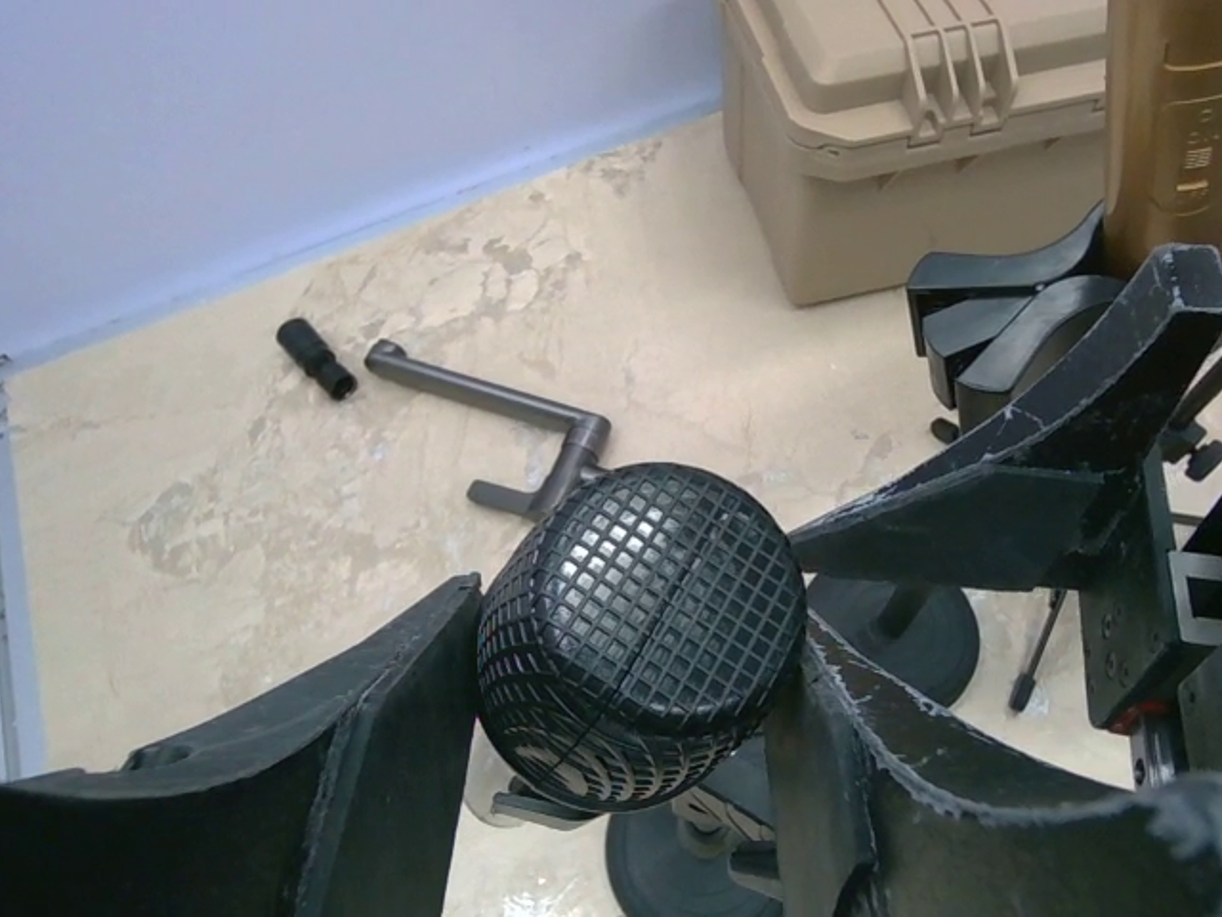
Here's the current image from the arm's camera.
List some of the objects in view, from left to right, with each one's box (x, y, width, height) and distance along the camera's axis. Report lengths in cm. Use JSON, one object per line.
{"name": "small black cylinder", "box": [277, 319, 80, 82], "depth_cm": 61.0}
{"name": "gray metal crank handle", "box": [365, 340, 246, 180], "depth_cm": 56.0}
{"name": "black round base stand", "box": [605, 806, 178, 111], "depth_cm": 44.0}
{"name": "black round base stand", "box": [808, 575, 173, 132], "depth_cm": 49.5}

